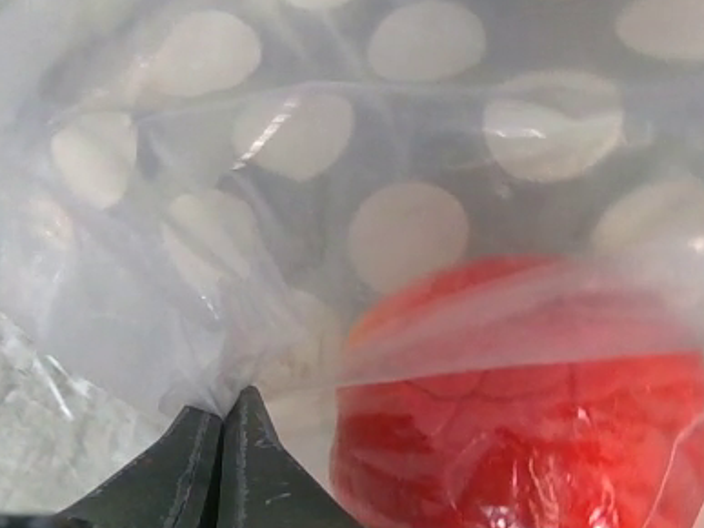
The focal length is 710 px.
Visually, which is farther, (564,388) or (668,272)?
(668,272)

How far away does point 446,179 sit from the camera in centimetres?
22.8

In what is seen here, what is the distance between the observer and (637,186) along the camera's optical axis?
0.788 feet

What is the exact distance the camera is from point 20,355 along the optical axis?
0.739 ft

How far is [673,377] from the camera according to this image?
0.19 metres

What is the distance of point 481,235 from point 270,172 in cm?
7.0

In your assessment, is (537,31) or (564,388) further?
(537,31)

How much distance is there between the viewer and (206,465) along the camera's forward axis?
0.314 ft

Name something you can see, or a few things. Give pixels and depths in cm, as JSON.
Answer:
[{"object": "bag", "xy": [135, 148], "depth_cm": 21.3}]

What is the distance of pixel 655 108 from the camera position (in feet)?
0.77

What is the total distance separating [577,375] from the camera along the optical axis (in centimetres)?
18.0

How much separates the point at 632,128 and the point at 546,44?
0.126ft

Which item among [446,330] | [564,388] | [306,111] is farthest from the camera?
[306,111]

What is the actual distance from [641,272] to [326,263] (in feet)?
0.34

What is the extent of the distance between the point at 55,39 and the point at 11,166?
41 millimetres

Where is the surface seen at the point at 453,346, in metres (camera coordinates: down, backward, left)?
(0.022, -0.193, -0.026)

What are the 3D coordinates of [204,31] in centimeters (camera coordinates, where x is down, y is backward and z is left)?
(-6.8, -21.0, 4.4)

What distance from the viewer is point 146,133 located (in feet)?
0.70
